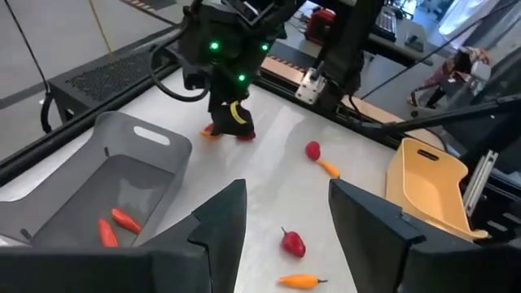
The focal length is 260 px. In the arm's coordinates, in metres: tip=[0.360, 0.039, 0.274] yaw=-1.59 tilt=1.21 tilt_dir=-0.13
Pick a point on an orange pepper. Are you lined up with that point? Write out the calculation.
Orange pepper: at (303, 281)
Where the gripper would land if lowered straight down: below the image
Offset right in the image ≈ 0.125 m
Offset up in the image ≈ 0.077 m
Image right, in the arm's axes = (cos(yaw), sin(yaw)) = (cos(-1.59), sin(-1.59)) = (-0.019, -1.000)
Image up, in the arm's axes = (-sin(yaw), cos(yaw)) = (1.000, -0.019)
Move = offset right · image right + offset up · image up = 0.125 · (-0.019, -1.000) + 0.077 · (1.000, -0.019) = (0.075, -0.126) m
Goal = tip + move = (0.360, 0.039) + (0.075, -0.126) = (0.435, -0.087) m
Distance to move = √(0.075² + (-0.126)²) = 0.147 m
Lined up (within 0.02 m)? 0.147 ≥ 0.02, so no
